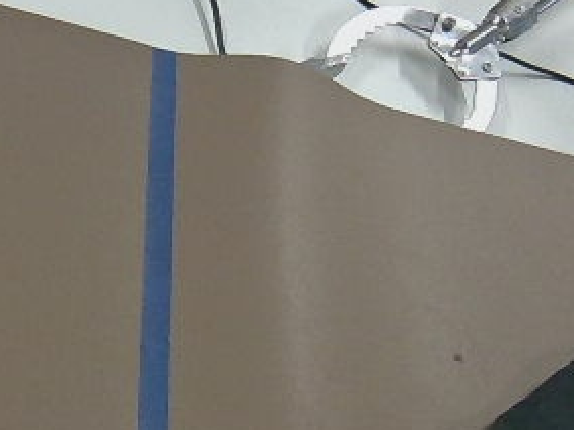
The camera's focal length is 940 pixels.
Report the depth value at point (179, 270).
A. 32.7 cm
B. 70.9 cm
A
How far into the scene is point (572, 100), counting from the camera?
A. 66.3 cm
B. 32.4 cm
A
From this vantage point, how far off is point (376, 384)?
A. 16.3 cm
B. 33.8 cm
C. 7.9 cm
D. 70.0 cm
B
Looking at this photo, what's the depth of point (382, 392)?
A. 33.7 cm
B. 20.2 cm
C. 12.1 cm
A
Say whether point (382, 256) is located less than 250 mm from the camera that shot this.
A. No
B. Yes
A
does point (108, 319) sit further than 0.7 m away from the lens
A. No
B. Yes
A
